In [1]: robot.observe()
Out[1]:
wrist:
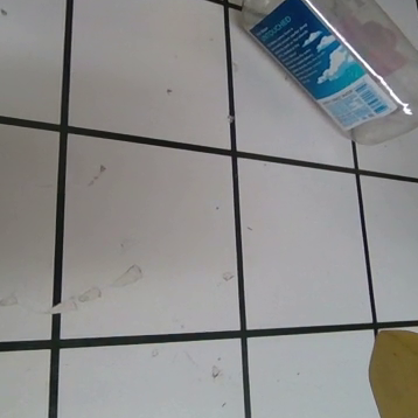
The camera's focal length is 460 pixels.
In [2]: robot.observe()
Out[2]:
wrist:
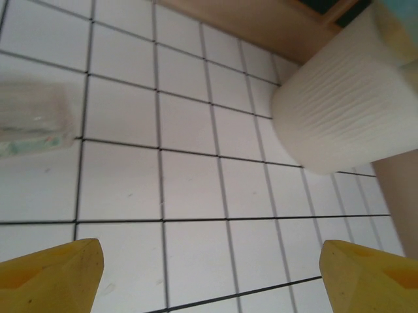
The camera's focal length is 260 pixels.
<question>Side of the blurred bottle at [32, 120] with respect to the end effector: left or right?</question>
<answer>For alignment with the blurred bottle at [32, 120], the direction of travel is left.</answer>
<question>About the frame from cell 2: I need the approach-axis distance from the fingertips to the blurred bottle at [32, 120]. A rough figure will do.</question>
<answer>In the gripper's forward direction, the gap from the tips to the blurred bottle at [32, 120] measures 21 cm.</answer>
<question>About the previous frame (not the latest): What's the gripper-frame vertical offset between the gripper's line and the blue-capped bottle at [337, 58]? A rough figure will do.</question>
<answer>In the eye-in-hand camera, the up/down gap between the gripper's aim and the blue-capped bottle at [337, 58] is 2 cm up.</answer>
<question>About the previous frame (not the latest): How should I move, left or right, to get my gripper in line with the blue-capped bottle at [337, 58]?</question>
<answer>The lateral correction needed for the blue-capped bottle at [337, 58] is to the right.</answer>
